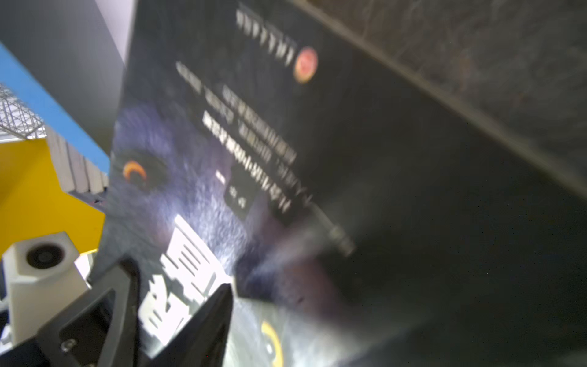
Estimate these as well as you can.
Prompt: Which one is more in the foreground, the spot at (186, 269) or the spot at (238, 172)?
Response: spot at (238, 172)

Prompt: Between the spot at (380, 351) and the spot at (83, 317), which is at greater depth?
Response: spot at (83, 317)

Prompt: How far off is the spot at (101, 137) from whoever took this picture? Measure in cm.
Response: 14.8

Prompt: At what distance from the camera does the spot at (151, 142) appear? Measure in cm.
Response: 9.2

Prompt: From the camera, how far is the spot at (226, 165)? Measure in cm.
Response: 7.8

